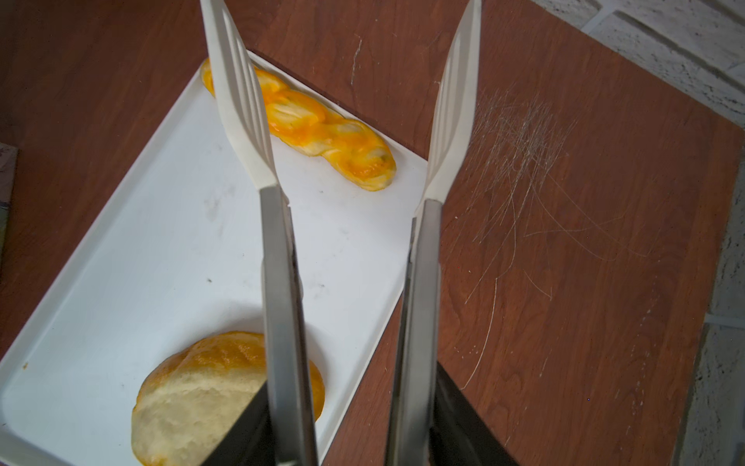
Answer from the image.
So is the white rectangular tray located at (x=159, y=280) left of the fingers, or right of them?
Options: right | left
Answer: left
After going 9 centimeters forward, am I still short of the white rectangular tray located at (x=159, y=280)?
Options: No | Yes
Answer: Yes
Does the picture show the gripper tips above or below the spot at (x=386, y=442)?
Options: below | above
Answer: above
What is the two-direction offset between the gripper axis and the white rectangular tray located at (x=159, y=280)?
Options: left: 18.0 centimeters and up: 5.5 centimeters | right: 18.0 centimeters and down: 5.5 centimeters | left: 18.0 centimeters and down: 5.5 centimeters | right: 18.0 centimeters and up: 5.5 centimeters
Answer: left: 18.0 centimeters and down: 5.5 centimeters
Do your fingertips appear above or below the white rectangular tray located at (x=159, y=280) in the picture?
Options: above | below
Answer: below
